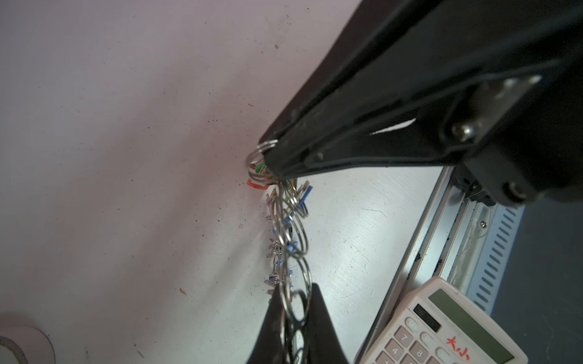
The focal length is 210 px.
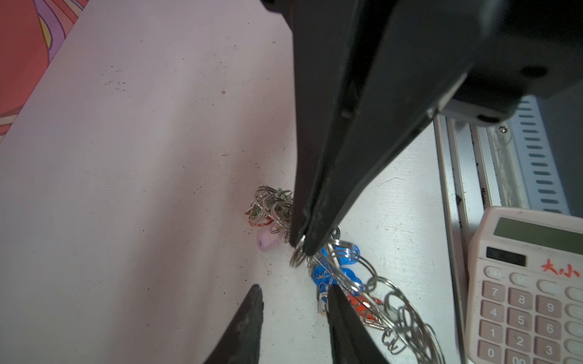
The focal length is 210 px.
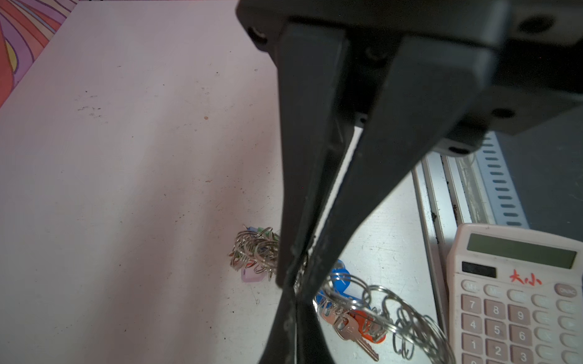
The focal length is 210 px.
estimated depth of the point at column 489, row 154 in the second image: 26 centimeters
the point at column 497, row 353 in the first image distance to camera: 23 centimeters
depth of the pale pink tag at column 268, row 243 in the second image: 26 centimeters
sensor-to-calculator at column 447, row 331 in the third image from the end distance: 24 centimeters
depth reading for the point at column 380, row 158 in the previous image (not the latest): 6 centimeters
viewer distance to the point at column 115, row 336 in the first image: 24 centimeters
